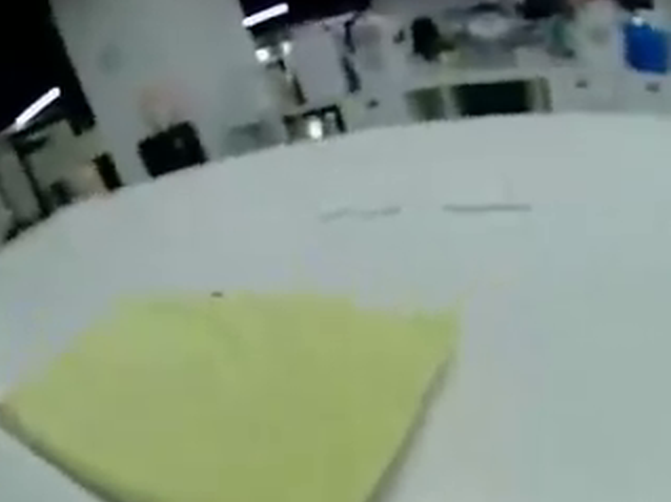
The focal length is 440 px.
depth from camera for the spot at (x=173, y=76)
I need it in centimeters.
264.1 cm
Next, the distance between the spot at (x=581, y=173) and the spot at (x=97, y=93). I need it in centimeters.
330.5 cm
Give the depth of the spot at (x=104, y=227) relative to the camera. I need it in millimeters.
992 mm
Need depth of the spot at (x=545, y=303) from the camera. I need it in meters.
0.312 m
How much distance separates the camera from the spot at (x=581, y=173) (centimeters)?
55.3 cm
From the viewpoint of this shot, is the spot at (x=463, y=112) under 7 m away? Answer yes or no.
yes
